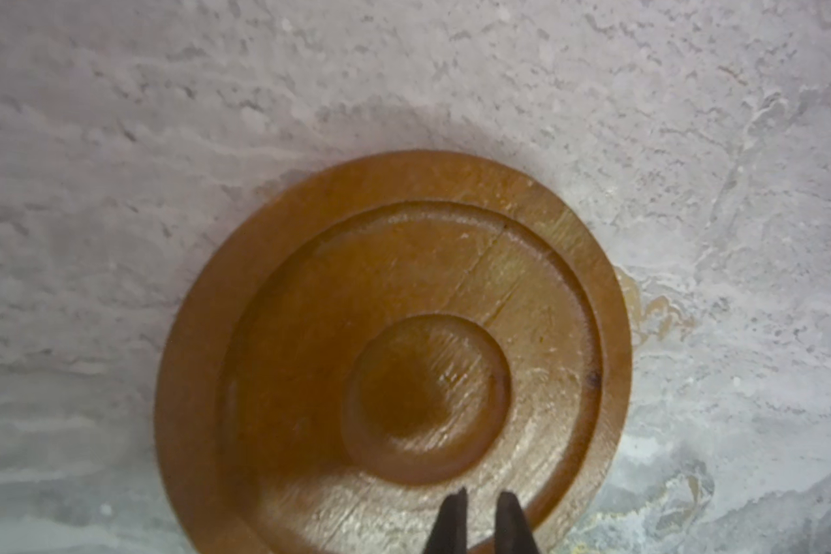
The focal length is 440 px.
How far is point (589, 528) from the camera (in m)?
0.14
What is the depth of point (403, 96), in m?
0.10
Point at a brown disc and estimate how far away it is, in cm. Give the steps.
Pixel: (390, 387)
Opposite edges: (191, 540), (592, 236)
Apparent size = √((592 - 191)² + (540 - 236)²) = 503 px
True size ≈ 10.9 cm
Depth = focal length × true size / apparent size = 440 × 10.9 / 503 = 9.5 cm
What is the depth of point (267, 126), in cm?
9.3
